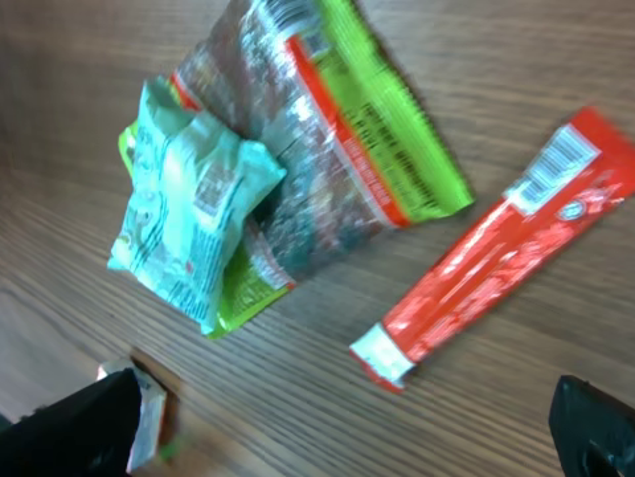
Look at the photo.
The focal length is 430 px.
| more remote of the spot at column 166, row 305 and the spot at column 349, row 111 | The spot at column 166, row 305. |
| viewer distance to the spot at column 560, row 330 | 17 centimeters. |
| the spot at column 138, row 233 camera distance | 25 centimeters. |
| sensor-to-spot at column 359, row 134 distance | 18 centimeters. |
| the spot at column 117, row 90 camera depth | 28 centimeters. |
| measured depth of the spot at column 224, row 367 | 29 centimeters. |
